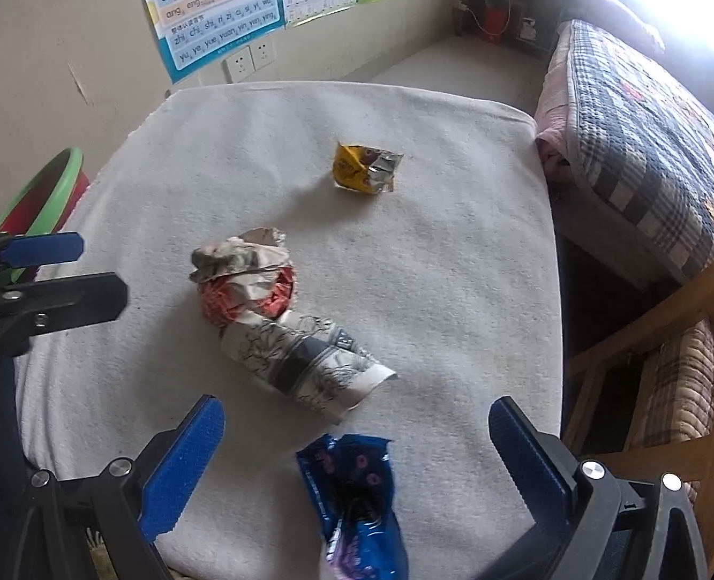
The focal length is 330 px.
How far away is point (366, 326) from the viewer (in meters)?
0.223

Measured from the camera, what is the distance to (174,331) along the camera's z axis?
0.222 metres

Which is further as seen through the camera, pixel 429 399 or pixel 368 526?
pixel 429 399

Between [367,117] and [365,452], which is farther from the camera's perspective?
[367,117]

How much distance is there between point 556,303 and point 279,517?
0.835ft

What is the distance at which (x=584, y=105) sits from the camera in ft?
1.023

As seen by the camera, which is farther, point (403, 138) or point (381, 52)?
point (381, 52)

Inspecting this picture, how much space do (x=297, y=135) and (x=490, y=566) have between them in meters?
0.417

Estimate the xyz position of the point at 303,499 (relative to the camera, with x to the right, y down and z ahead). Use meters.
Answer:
(-0.033, 0.127, 0.169)

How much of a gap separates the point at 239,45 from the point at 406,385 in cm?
89.4

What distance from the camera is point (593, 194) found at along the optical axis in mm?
291

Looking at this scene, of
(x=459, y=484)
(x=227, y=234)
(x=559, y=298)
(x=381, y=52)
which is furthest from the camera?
(x=381, y=52)

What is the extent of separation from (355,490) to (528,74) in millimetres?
2055

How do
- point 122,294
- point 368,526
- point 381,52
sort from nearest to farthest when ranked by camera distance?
1. point 122,294
2. point 368,526
3. point 381,52

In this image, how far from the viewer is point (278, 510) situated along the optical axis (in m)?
0.165

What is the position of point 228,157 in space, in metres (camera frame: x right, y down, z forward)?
(-0.137, -0.144, 0.314)

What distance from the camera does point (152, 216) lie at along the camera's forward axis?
0.916 feet

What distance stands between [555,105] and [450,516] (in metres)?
0.504

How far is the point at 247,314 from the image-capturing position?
0.173 m

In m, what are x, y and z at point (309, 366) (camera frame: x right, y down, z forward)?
(-0.024, 0.039, 0.164)

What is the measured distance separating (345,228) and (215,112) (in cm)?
27.7

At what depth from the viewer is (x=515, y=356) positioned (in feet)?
0.692

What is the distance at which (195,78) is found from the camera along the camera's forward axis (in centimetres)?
60.1
